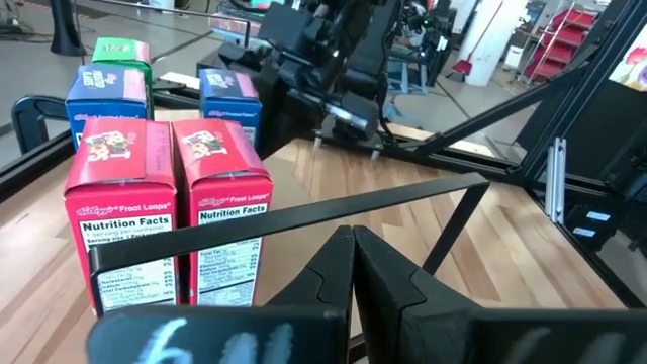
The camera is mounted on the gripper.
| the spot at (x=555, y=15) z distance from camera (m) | 4.828 |
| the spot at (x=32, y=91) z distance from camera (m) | 2.335 |
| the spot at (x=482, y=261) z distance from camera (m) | 0.425 |
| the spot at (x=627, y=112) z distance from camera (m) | 2.465 |
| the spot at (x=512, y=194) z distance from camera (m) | 0.609 |
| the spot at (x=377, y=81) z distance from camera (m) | 0.532 |
